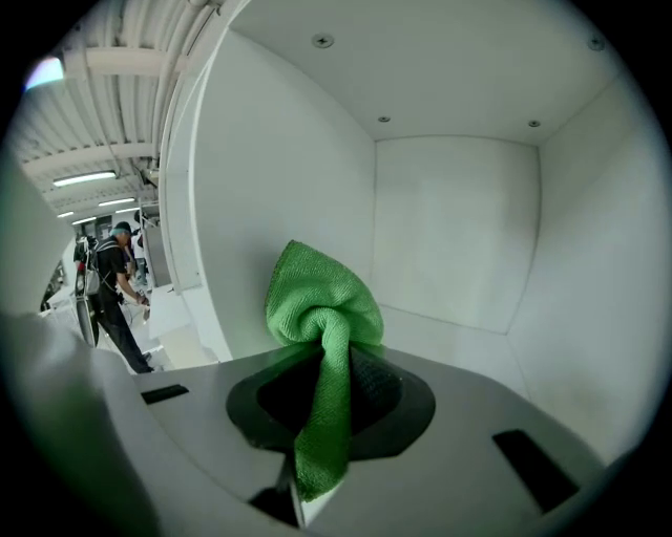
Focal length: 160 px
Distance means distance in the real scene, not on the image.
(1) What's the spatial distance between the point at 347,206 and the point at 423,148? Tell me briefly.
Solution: Around 156 millimetres.
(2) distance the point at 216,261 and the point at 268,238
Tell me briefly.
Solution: Somewhere around 40 millimetres.
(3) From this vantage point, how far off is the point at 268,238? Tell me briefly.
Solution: 111 millimetres, roughly.
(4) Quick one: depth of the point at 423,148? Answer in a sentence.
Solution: That's 188 millimetres.
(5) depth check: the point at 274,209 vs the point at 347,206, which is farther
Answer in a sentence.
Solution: The point at 347,206 is farther.
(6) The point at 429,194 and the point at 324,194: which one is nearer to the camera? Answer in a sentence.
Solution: The point at 324,194 is closer to the camera.
